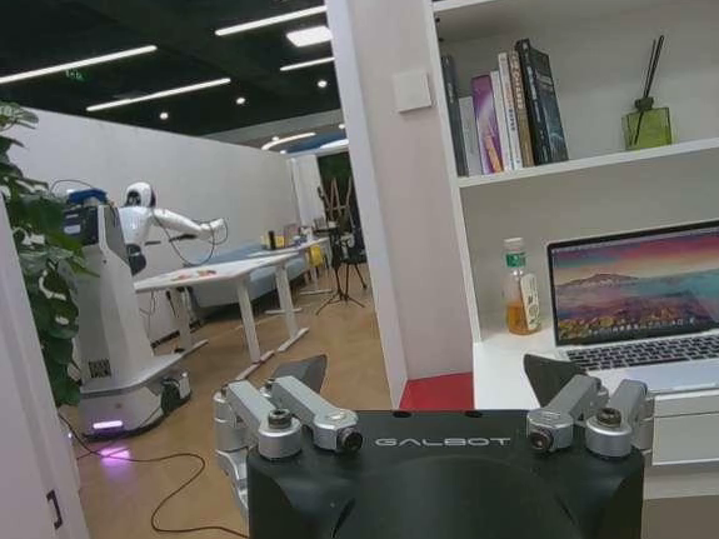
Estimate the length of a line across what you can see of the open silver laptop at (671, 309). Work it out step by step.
Real size: about 24.5 cm
Endpoints: (660, 229), (682, 389)
Apparent size = sqrt((682 - 660)^2 + (389 - 229)^2) = 162 px
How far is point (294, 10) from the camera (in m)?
6.101
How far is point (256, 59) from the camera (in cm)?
587.7
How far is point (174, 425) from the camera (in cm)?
283.1
